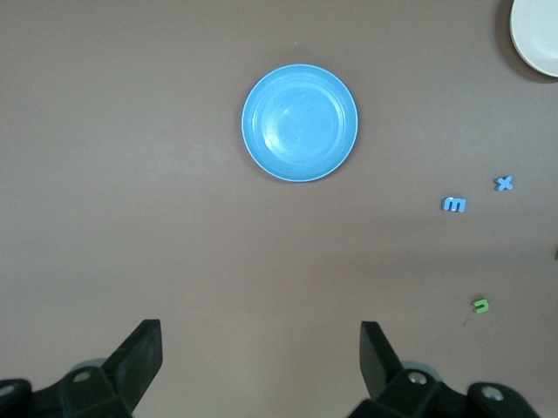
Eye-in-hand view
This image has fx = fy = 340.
The estimated width of the blue plate at pixel (299,113) is 8 in.
Judging by eye, the blue plate at pixel (299,113) is 24 in from the camera.
